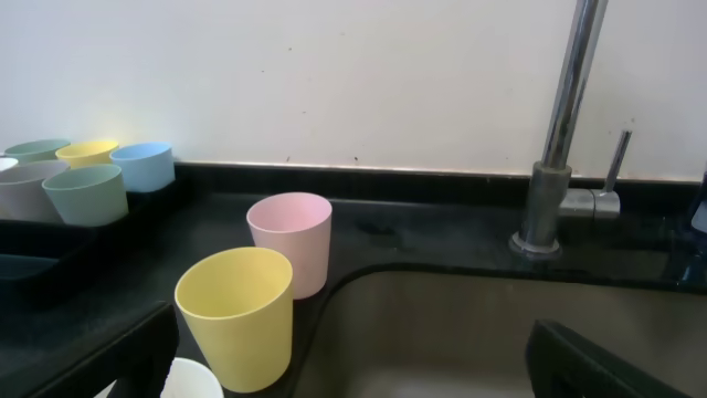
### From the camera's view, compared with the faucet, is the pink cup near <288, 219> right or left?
Left

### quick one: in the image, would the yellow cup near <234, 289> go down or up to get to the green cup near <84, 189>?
Up

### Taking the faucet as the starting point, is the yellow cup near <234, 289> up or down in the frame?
Down

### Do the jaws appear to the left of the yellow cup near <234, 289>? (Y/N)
N

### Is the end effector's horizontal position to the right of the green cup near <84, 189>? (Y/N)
Y

